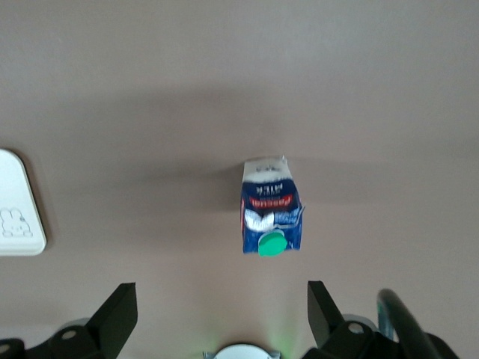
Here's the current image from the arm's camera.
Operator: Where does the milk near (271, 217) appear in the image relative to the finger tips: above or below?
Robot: The milk near (271, 217) appears above the finger tips in the image.
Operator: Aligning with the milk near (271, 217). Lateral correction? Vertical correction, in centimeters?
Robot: Approximately 4.6 cm to the right and 0.0 cm up.
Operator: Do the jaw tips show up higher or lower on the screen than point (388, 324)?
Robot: The jaw tips are higher in the picture.
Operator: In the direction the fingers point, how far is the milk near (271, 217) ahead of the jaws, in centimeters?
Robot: The milk near (271, 217): 16.0 cm.
